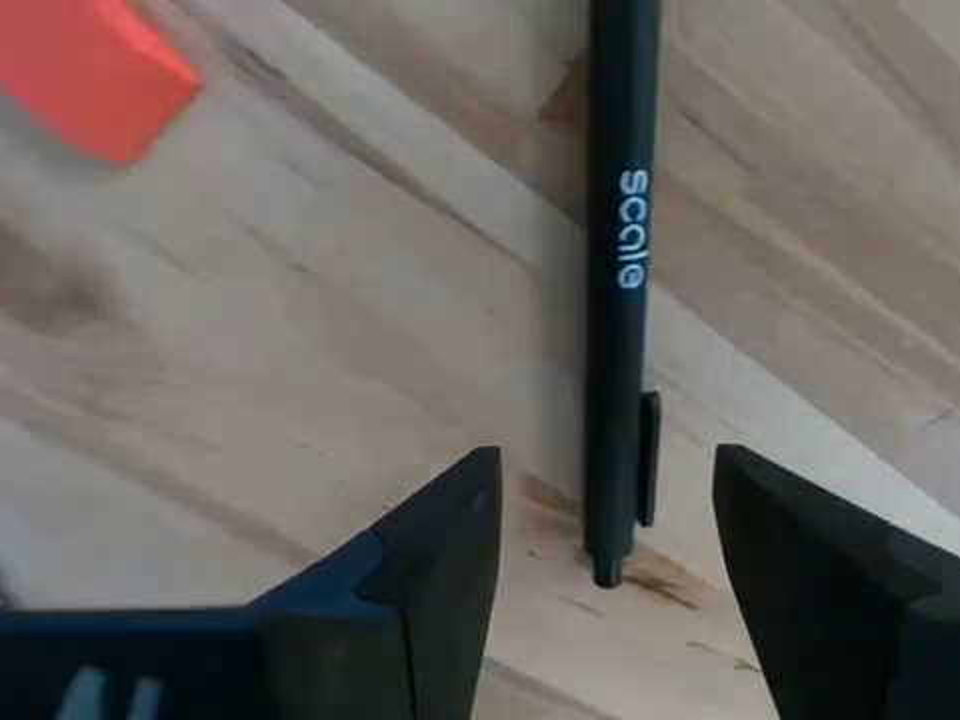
**If the image were displayed upside down on a monitor, which of the red eraser at pixel x=93, y=73 or the black pen at pixel x=617, y=281 would a viewer see further up the screen?**
the black pen

**Would shifting the red eraser at pixel x=93, y=73 to the right, in the camera's view, reduce its clearance from the black pen at pixel x=617, y=281?**
yes

**Going straight to the red eraser at pixel x=93, y=73 from the black pen at pixel x=617, y=281, does the wrist move toward the image's right or left side?**
left

